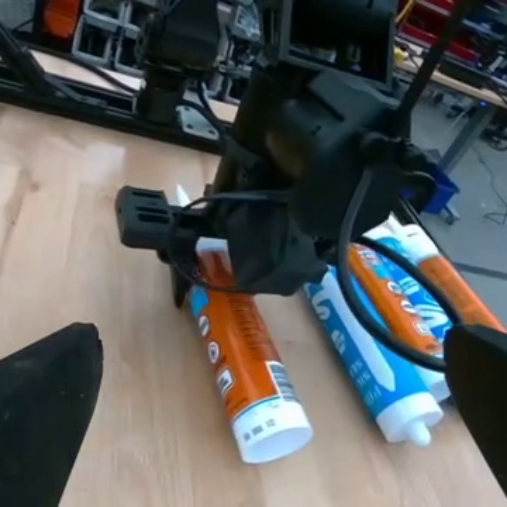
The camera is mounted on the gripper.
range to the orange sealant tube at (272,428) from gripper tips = 18.3 centimetres.
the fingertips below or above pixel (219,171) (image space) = Below.
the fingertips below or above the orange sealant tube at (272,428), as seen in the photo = Above.
